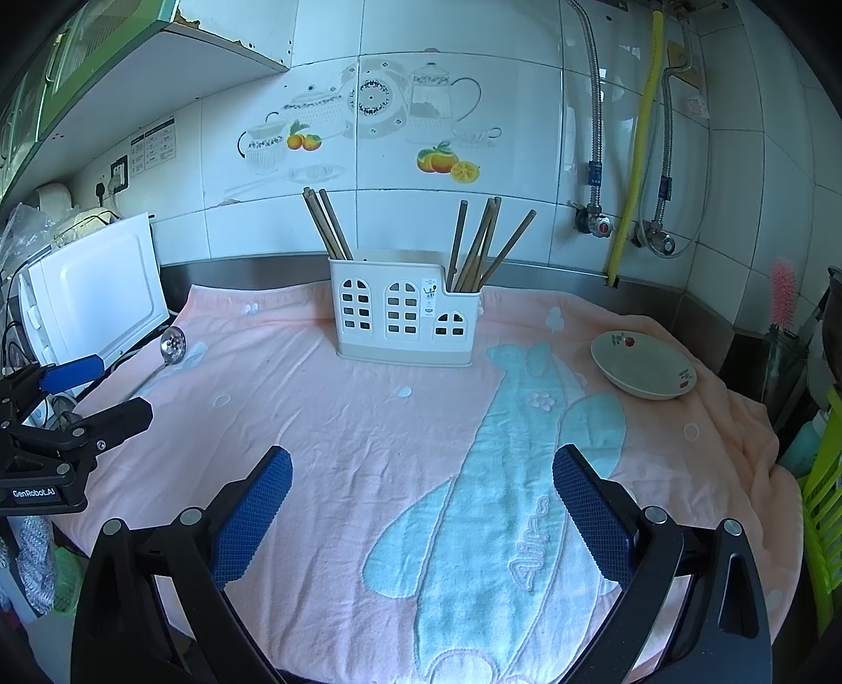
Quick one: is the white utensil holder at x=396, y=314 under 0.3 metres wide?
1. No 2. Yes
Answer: 2.
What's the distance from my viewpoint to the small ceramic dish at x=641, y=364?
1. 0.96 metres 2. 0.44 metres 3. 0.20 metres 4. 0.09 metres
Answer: 2.
